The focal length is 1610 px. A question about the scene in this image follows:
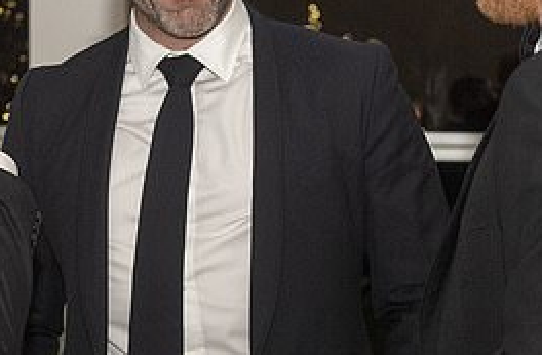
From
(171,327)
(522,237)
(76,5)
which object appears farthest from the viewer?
(76,5)

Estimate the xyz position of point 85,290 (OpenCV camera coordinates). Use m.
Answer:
(-0.29, 0.18, 2.51)

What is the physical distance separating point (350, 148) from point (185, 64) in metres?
0.30

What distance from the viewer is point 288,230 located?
2463 millimetres

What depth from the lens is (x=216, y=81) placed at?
2575 millimetres

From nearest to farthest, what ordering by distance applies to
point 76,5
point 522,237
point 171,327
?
1. point 522,237
2. point 171,327
3. point 76,5

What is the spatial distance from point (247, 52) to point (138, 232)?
1.17 feet

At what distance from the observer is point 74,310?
2530 millimetres

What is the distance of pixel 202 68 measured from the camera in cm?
256

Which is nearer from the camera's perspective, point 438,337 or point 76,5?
point 438,337

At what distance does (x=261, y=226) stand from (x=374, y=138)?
0.23 metres

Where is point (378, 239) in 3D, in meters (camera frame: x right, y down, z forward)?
(0.17, 0.10, 2.51)

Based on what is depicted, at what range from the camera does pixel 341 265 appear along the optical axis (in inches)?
98.4

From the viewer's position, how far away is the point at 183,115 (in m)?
2.53

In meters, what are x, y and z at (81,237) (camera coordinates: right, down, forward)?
(-0.30, 0.09, 2.52)

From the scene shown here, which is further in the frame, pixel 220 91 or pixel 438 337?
pixel 220 91

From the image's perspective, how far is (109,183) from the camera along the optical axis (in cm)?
255

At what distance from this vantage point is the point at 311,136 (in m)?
2.51

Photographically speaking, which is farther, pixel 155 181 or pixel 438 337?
pixel 155 181

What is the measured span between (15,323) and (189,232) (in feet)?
2.52

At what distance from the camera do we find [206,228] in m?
2.50

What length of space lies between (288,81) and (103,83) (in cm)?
31

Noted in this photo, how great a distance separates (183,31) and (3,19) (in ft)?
5.51
